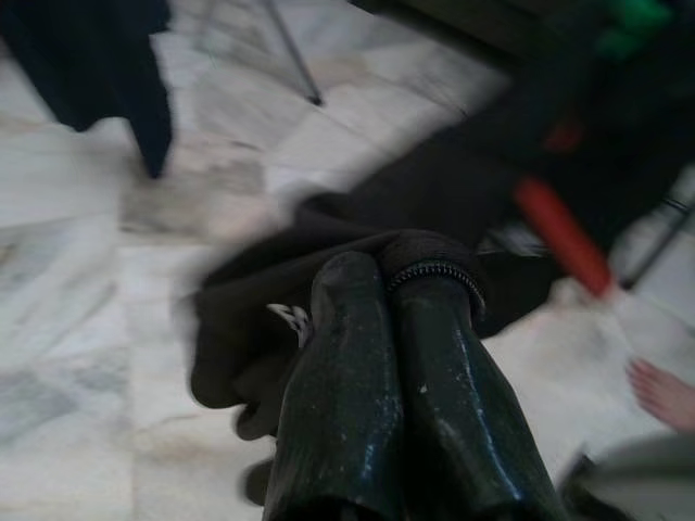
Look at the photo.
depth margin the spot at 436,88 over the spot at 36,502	0.585 metres.
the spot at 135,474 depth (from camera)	0.627 metres.
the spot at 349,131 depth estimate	1.058 metres.
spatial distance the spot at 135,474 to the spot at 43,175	0.657 metres.
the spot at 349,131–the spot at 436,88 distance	0.312 metres.
